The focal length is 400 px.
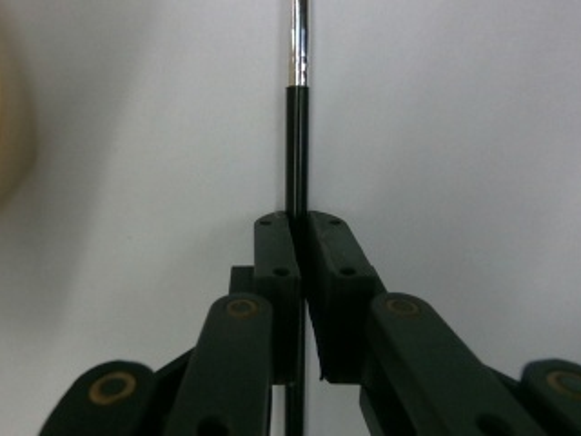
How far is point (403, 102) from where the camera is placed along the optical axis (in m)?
0.10

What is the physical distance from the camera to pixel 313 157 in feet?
0.35

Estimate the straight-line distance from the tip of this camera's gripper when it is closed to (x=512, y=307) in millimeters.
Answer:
63

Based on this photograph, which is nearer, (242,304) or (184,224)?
(242,304)

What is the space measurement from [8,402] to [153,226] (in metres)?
0.07

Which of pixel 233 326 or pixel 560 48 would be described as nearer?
pixel 233 326

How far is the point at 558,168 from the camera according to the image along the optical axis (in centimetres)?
10.9

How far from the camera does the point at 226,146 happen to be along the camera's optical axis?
4.16 inches

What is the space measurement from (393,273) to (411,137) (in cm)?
3.8

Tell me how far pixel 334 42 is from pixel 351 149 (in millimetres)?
28

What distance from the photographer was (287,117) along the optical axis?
105 mm

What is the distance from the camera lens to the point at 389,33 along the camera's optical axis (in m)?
0.10

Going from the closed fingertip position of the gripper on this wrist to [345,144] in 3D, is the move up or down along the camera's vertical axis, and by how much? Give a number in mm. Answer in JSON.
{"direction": "up", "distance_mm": 27}

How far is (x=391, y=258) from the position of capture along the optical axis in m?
0.11

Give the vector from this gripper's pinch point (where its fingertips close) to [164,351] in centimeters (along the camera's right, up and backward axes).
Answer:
(-4.0, -3.2, -0.1)

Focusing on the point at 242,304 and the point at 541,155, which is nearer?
the point at 242,304

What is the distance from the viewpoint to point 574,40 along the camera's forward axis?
104mm

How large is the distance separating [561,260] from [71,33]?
0.15 meters

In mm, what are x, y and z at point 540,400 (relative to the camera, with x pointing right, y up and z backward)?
(34, -25, -55)

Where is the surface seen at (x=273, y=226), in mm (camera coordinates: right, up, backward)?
(-4, -2, -90)

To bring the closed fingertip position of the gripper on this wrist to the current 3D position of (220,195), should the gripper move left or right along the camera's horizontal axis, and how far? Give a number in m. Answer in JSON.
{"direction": "left", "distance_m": 0.022}

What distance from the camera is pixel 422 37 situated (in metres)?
0.10

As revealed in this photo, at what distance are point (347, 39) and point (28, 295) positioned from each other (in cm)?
11.5

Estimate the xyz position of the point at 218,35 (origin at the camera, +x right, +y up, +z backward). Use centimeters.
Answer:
(-1.9, 4.7, -10.1)

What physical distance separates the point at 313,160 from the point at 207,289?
0.05 m
